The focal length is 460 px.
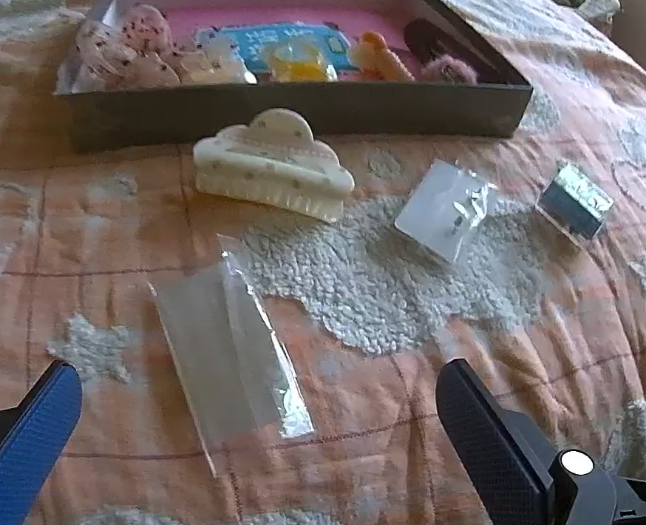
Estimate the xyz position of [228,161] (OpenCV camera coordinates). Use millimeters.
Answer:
(-42, -46, 199)

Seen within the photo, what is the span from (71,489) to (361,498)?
0.358 feet

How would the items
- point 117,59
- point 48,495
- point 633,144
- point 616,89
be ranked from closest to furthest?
point 48,495
point 117,59
point 633,144
point 616,89

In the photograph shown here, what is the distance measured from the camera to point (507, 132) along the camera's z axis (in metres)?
0.29

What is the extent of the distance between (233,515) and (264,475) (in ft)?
0.06

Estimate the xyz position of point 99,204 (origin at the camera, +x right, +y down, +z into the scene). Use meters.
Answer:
(-0.111, -0.029, 0.206)

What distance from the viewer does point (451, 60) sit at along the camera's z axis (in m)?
0.28

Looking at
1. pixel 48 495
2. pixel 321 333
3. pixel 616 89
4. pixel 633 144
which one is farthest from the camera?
pixel 616 89

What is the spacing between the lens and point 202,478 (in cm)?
14.9

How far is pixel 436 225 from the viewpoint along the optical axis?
230 mm

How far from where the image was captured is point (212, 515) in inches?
5.65

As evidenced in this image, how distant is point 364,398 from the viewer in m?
0.18

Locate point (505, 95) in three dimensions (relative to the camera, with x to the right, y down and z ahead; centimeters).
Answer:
(12.3, -10.6, 26.7)

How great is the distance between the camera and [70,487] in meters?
0.14

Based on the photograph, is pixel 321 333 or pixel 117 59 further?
pixel 117 59

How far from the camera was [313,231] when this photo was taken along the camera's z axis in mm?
221

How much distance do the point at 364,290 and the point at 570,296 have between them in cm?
12.0

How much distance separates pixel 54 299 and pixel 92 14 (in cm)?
24.0

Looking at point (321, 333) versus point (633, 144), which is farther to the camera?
point (633, 144)

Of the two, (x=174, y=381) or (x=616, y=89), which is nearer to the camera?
(x=174, y=381)

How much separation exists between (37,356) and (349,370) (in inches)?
5.10

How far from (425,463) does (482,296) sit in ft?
0.28

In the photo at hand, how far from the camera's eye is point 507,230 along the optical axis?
246mm
